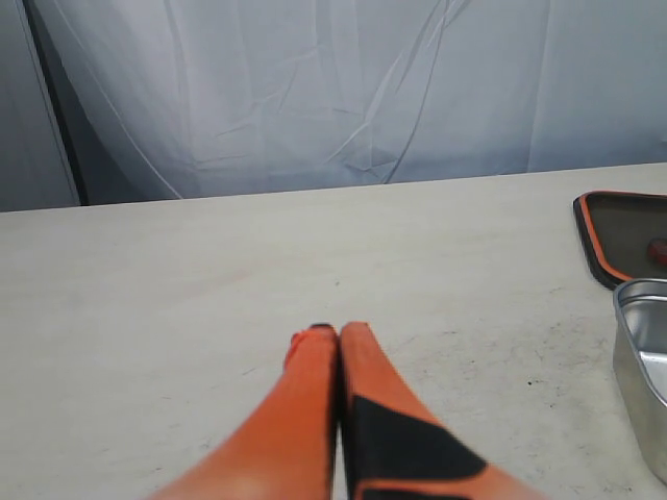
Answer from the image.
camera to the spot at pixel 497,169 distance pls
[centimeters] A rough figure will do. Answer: ~78cm.
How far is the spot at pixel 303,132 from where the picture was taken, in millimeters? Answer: ~719mm.
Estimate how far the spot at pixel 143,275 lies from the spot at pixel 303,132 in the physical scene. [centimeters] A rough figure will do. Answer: ~31cm.
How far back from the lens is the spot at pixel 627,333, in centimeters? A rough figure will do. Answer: ~33cm.
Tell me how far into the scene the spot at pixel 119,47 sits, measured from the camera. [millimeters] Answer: ~644mm.
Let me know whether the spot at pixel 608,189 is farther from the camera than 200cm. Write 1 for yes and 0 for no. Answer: 0
